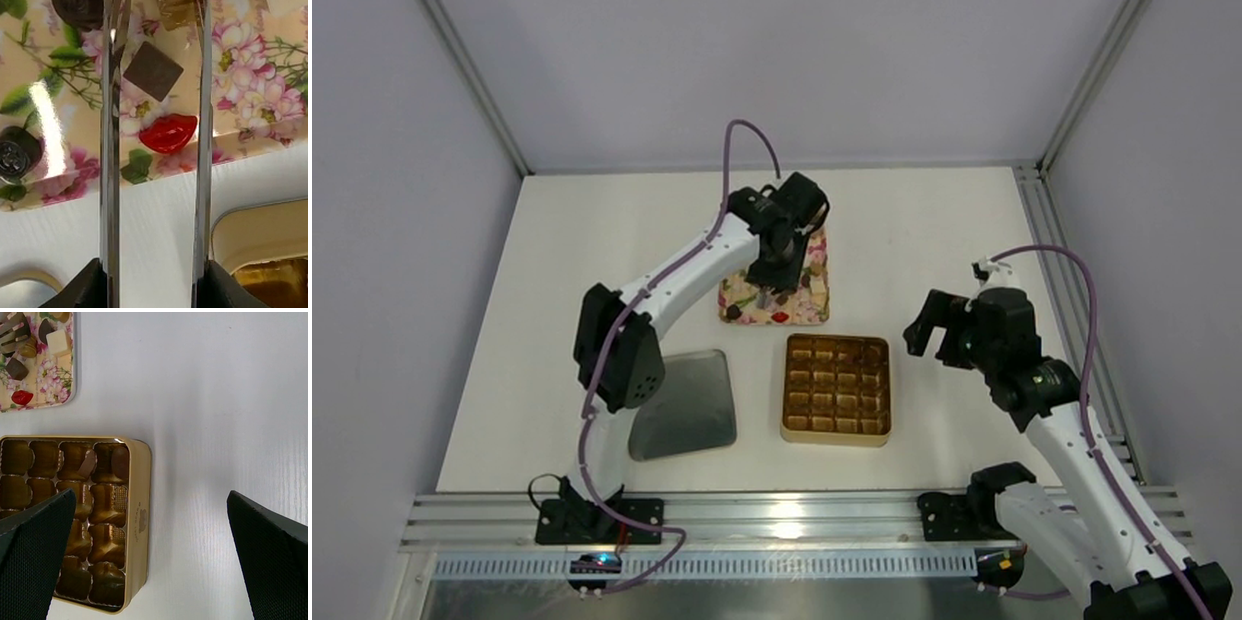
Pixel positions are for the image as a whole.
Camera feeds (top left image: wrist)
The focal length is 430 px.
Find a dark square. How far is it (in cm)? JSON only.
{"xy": [154, 70], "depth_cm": 20.8}
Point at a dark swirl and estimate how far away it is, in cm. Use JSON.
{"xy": [15, 153], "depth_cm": 23.5}
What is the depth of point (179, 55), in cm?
22.1
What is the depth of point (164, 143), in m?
0.23
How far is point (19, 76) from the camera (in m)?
0.23
